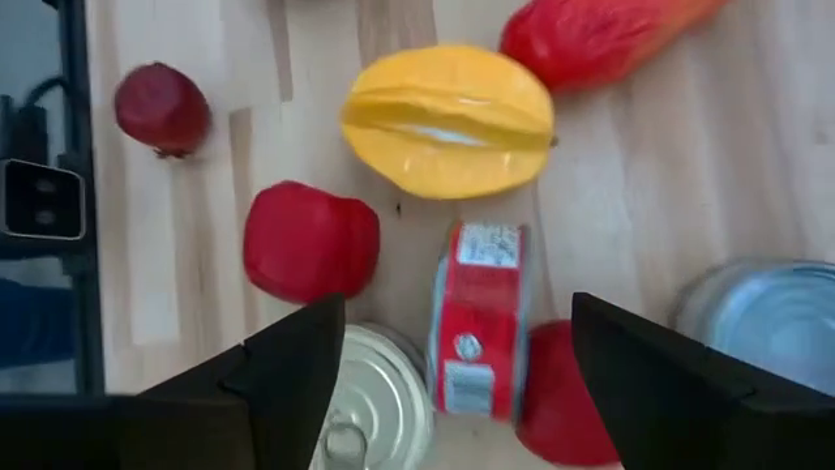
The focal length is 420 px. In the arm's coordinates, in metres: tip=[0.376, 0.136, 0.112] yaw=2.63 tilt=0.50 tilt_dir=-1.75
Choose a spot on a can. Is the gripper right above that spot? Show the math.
Can: at (476, 351)
Going straight down, the gripper lands at: (467, 300)
Offset right in the picture ≈ 0.003 m
Offset up in the picture ≈ -0.018 m
Picture right, in the arm's axes = (cos(yaw), sin(yaw)) = (cos(2.63), sin(2.63)) = (-0.872, 0.490)
Picture up, in the arm's axes = (-sin(yaw), cos(yaw)) = (-0.490, -0.872)
Move = offset right · picture right + offset up · picture up = 0.003 · (-0.872, 0.490) + (-0.018) · (-0.490, -0.872) = (0.006, 0.017) m
Goal = tip + move = (0.376, 0.136) + (0.006, 0.017) = (0.382, 0.153) m
Distance to move = √(0.006² + 0.017²) = 0.018 m
Lined up (within 0.02 m)? 0.018 < 0.02, so yes
